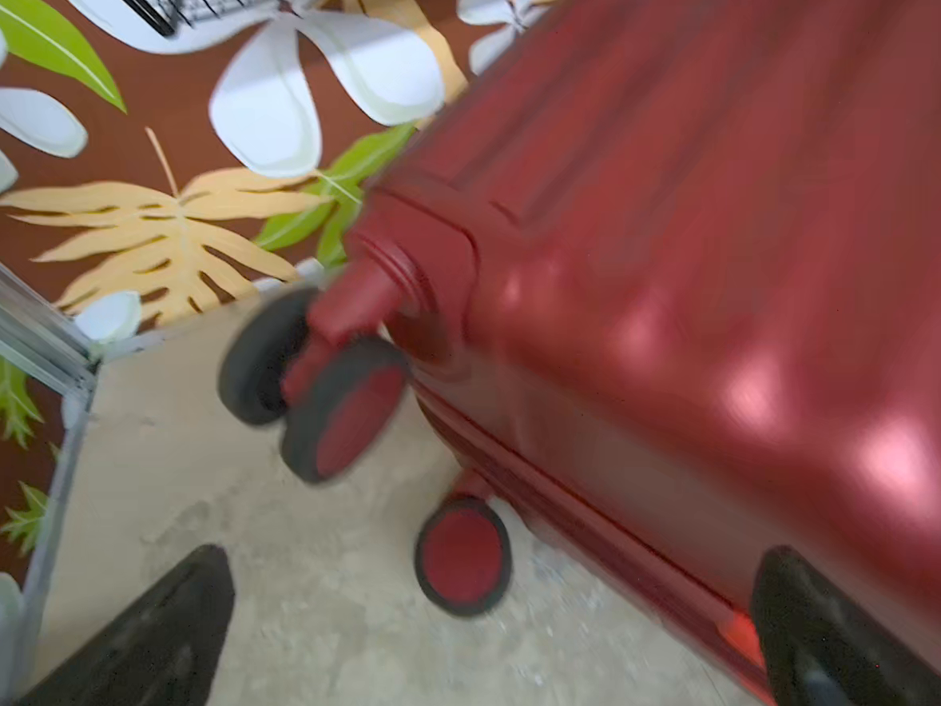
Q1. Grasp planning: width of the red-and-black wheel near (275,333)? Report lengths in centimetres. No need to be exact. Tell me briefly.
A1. Measured across, the red-and-black wheel near (275,333) comes to 2 cm.

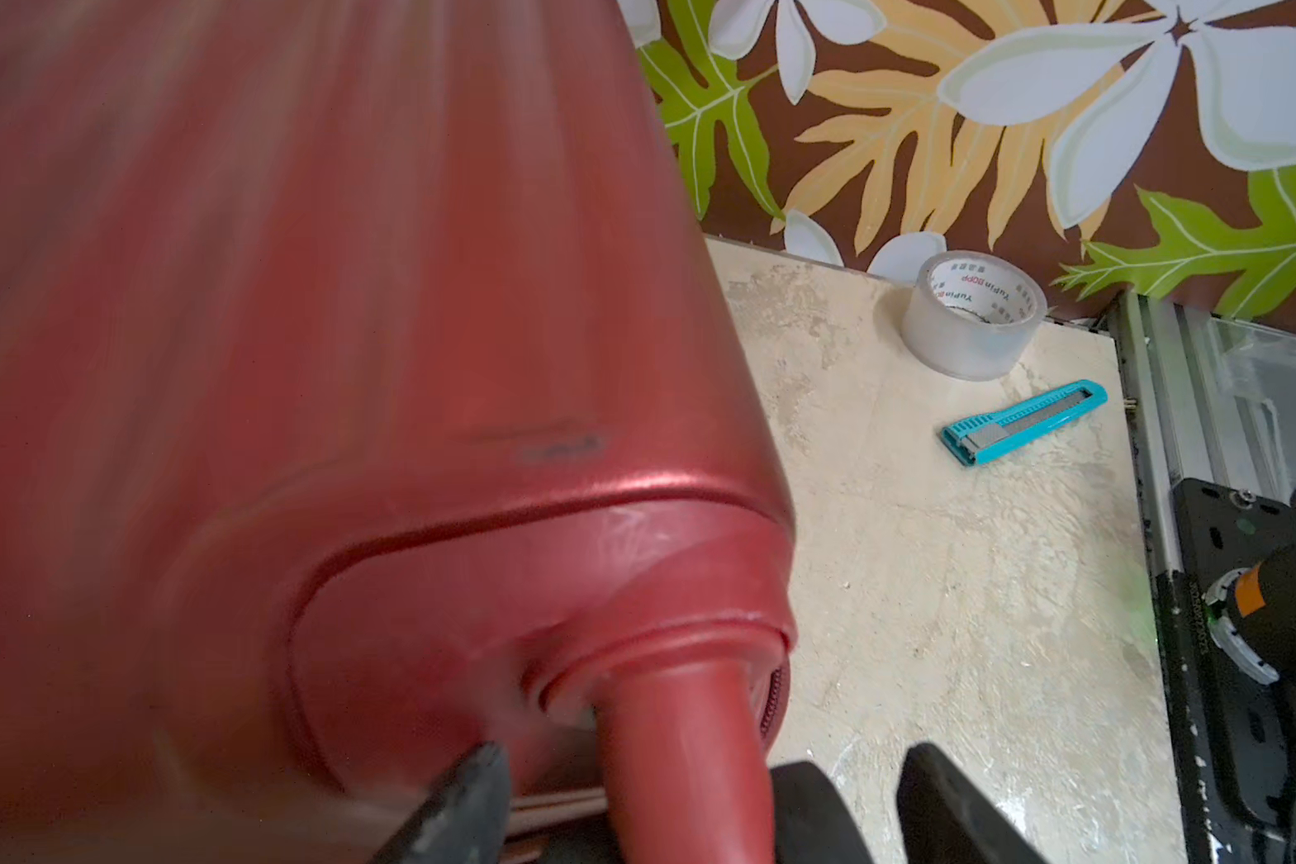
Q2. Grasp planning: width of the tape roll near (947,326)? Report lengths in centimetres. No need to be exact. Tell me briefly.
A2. Measured across, the tape roll near (947,326) comes to 9 cm.

